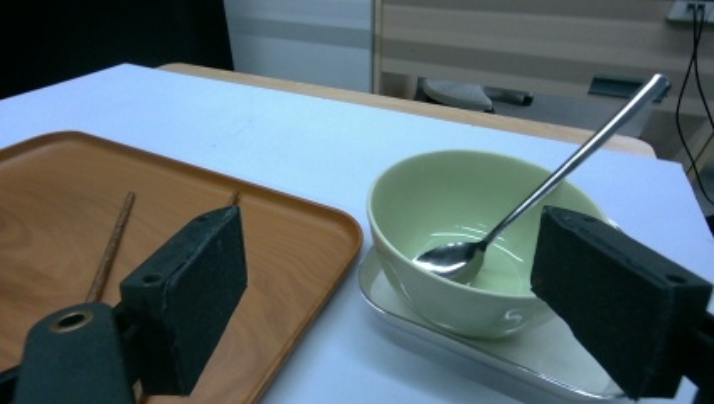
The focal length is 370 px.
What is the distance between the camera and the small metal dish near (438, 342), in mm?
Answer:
Roughly 192 millimeters.
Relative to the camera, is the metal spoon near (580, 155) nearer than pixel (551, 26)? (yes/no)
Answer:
Yes
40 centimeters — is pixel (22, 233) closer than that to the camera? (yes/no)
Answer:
Yes
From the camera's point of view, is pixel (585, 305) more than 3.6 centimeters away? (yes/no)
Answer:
Yes
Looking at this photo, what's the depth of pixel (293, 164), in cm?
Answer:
Pixel (293, 164) sits about 35.5 centimeters away.
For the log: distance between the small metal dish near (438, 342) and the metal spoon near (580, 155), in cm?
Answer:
It comes to 13.1 centimeters.
